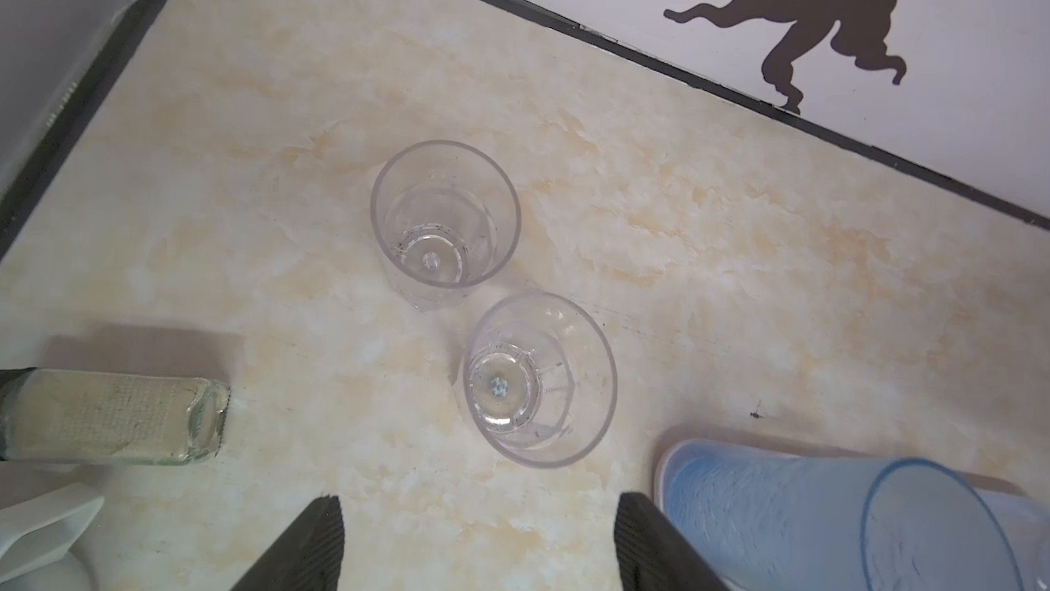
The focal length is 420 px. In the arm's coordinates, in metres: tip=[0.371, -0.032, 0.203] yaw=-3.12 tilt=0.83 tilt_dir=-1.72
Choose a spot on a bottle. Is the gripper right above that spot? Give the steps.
Bottle: at (30, 414)
Going straight down, the gripper lands at: (419, 473)
Error right in the image ≈ -0.192 m
Error up in the image ≈ 0.031 m
Image right, in the arm's axes = (cos(yaw), sin(yaw)) = (cos(-3.12), sin(-3.12)) = (-1.000, -0.022)
Image up, in the arm's axes = (-sin(yaw), cos(yaw)) = (0.022, -1.000)
Move = error right · image right + error up · image up = -0.192 · (-1.000, -0.022) + 0.031 · (0.022, -1.000) = (0.193, -0.027) m
New position = tip + move = (0.371, -0.032) + (0.193, -0.027) = (0.564, -0.059) m
Length of the move = √(0.193² + (-0.027)²) = 0.195 m
Lined up (within 0.02 m)? 0.195 ≥ 0.02, so no
